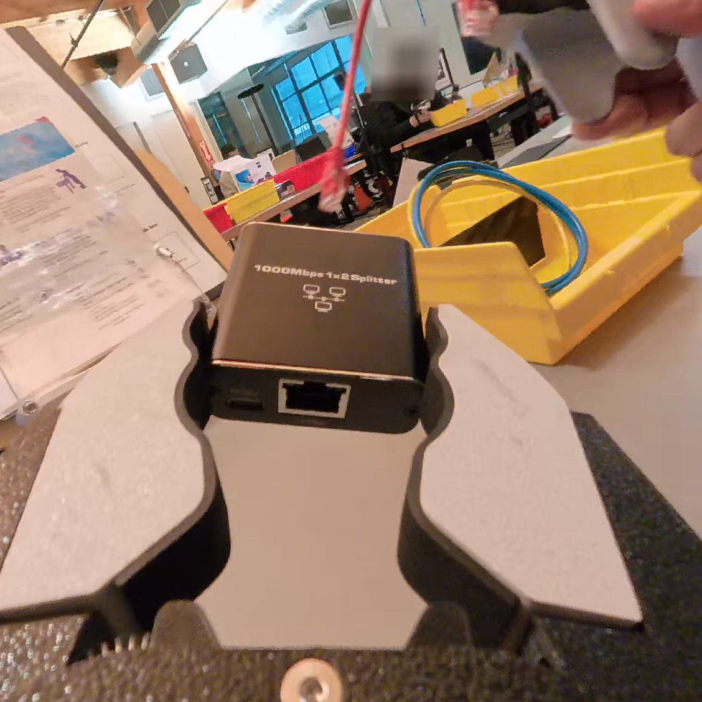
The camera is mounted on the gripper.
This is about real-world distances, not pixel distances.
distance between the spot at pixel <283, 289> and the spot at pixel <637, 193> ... 43.9 cm
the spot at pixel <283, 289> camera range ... 13.0 cm
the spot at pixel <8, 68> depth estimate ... 55.9 cm
